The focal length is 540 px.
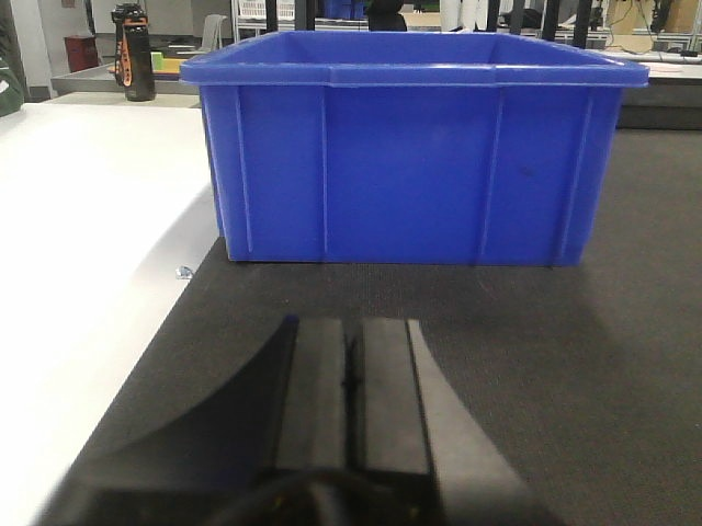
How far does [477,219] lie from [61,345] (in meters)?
0.34

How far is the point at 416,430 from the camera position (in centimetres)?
8.4

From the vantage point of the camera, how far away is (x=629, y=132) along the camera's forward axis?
1.03 metres

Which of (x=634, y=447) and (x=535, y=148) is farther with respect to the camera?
(x=535, y=148)

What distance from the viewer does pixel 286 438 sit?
0.08 m

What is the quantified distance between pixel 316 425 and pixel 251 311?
13.05 inches

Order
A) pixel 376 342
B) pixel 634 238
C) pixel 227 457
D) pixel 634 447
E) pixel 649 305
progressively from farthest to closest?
pixel 634 238 → pixel 649 305 → pixel 634 447 → pixel 376 342 → pixel 227 457

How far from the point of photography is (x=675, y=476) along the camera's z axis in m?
0.27

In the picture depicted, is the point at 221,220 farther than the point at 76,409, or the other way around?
the point at 221,220

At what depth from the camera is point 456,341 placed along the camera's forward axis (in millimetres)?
374

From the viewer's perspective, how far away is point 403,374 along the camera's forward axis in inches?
3.87

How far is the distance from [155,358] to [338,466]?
0.31 meters

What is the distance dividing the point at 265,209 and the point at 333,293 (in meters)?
0.09

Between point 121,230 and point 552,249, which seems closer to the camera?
point 552,249

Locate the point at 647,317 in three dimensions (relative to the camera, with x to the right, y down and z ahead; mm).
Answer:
(228, 59, 404)

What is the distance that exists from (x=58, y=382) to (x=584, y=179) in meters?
0.42

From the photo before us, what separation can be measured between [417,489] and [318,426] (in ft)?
0.06

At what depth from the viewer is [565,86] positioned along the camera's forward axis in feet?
1.33

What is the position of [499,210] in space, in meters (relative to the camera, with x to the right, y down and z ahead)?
(0.134, -0.023, 0.452)

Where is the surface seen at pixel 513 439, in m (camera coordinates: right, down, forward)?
(0.093, 0.108, 0.290)

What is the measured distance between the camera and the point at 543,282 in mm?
453

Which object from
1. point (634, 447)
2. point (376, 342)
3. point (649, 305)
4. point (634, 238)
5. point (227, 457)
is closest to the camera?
point (227, 457)

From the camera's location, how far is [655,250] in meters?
0.52
